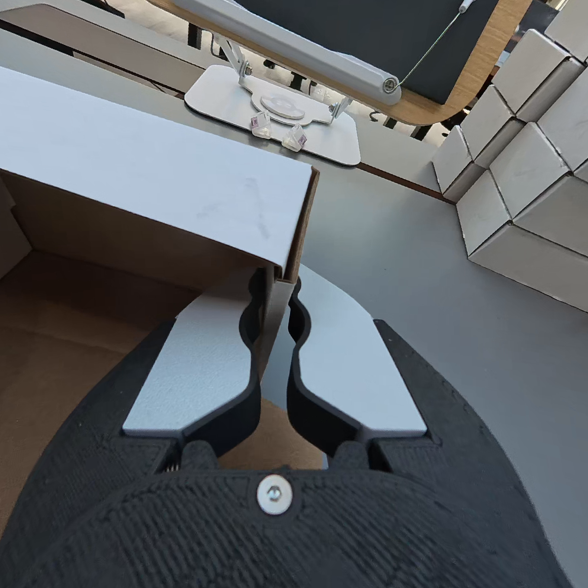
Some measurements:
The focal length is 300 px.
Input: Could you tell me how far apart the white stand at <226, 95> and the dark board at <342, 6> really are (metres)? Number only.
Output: 0.18
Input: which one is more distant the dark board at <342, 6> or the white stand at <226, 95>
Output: white stand
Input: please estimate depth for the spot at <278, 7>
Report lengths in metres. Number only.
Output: 0.24
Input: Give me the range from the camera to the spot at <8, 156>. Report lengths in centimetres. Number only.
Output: 7
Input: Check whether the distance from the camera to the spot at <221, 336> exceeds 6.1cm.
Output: Yes
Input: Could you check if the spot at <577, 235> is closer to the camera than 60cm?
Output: Yes
